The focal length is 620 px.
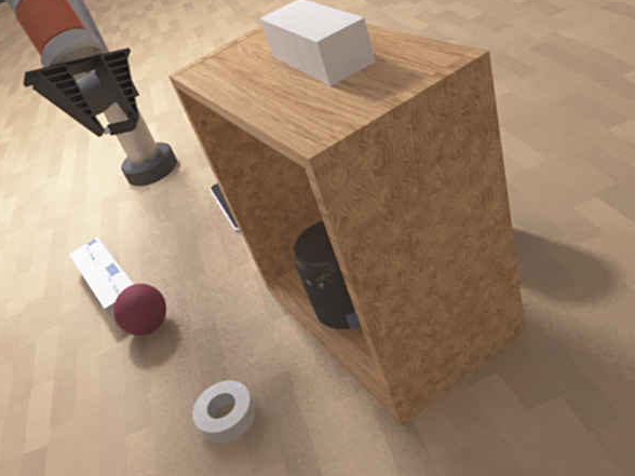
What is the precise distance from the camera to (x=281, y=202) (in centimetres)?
73.9

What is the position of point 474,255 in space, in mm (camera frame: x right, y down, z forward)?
(133, 15, 536)

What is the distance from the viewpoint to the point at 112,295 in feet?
2.668

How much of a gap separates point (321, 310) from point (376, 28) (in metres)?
0.292

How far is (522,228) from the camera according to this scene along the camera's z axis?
746 millimetres

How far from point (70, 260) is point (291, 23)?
645 millimetres

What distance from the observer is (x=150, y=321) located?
2.478 ft

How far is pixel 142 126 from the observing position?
107.9 cm

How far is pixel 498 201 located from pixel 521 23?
782 mm

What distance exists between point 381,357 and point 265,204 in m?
0.271

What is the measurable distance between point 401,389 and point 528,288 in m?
0.203

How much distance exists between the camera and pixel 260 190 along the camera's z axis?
71.7 centimetres

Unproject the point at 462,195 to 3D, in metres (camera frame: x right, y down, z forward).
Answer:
(0.114, -0.033, 0.497)

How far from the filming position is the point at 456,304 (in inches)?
21.69

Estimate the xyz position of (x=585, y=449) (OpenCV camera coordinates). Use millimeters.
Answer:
(219, 173, 521)

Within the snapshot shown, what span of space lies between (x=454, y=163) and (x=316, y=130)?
0.374 feet

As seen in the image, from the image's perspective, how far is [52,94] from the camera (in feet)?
2.190

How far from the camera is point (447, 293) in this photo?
0.538 metres
